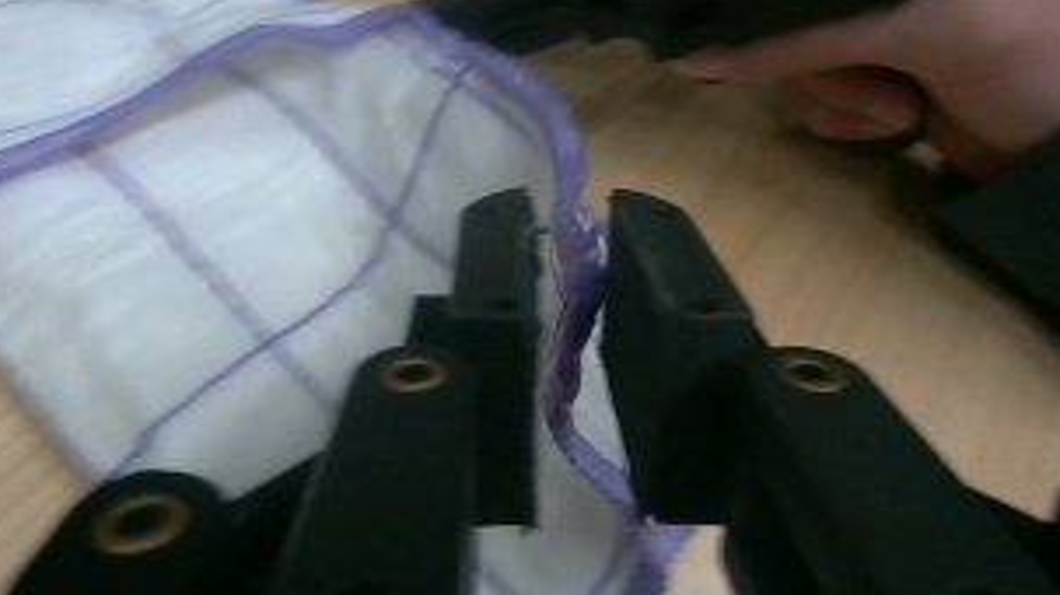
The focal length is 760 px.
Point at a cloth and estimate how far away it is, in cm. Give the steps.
Position in the image: (166, 152)
Edge pixels: (81, 471), (355, 7)
Size in the image = sqrt((355 - 81)^2 + (471 - 7)^2) = 539 px
Physical size ≈ 12.5 cm
Depth = focal length * physical size / size in the image = 760 * 12.5 / 539 = 17.6 cm
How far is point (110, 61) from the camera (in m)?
0.185
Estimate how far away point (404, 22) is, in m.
0.199
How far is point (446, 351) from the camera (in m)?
0.074
